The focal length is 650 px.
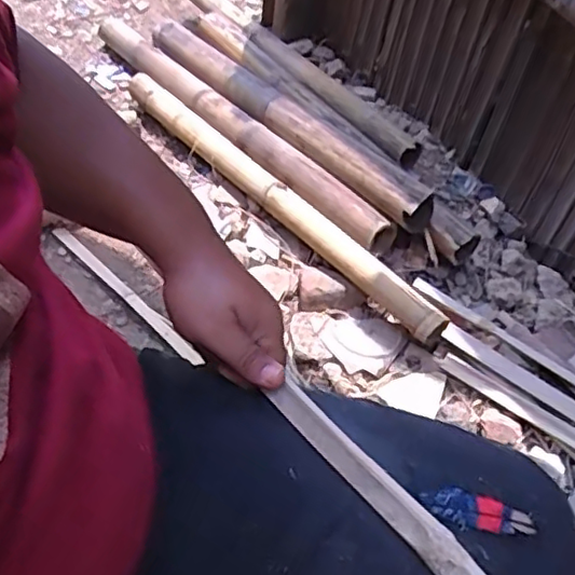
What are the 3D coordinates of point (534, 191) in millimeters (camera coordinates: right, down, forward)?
(456, -177, 1200)

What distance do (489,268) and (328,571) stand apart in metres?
0.76

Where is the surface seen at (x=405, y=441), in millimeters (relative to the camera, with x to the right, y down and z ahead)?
(77, 101, 430)

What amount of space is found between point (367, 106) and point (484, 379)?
547 mm

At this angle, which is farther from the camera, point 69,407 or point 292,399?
point 292,399

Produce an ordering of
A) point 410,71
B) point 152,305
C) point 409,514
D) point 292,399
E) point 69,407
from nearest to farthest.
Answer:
point 69,407 → point 409,514 → point 292,399 → point 152,305 → point 410,71

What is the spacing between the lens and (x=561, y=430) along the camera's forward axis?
87.4 cm

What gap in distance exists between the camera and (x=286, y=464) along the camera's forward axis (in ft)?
1.38

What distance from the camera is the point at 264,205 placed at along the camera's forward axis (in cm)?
108.0

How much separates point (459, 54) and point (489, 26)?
0.367 feet

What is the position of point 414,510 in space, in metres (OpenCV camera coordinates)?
(0.074, 0.130, 0.384)

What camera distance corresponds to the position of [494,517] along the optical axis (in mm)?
390

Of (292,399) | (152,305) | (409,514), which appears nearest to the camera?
(409,514)

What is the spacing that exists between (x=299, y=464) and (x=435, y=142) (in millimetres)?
888

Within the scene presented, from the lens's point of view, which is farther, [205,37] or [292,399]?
[205,37]

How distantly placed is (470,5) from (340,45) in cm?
41.8

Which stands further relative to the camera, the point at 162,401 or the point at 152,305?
the point at 152,305

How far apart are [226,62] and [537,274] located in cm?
71.2

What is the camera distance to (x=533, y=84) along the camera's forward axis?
3.444 ft

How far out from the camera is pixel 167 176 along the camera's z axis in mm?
472

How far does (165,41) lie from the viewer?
137.8cm

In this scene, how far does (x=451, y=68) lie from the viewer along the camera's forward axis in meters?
1.20

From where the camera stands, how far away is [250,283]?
469 mm
